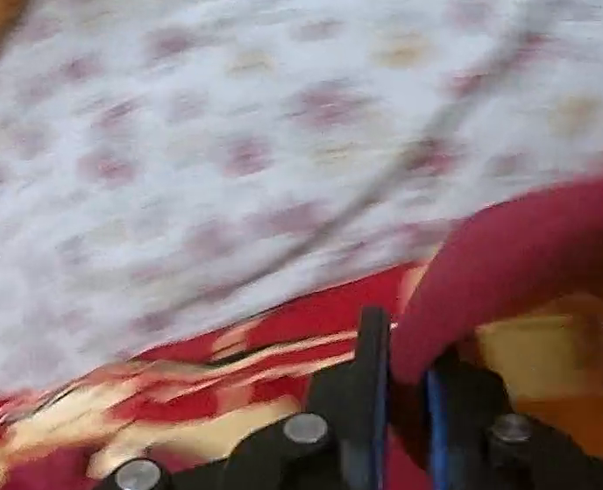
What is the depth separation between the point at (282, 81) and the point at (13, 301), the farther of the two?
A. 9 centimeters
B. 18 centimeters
B
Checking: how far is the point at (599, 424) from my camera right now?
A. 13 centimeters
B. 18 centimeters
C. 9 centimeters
B
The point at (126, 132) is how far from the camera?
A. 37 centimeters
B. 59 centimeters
A
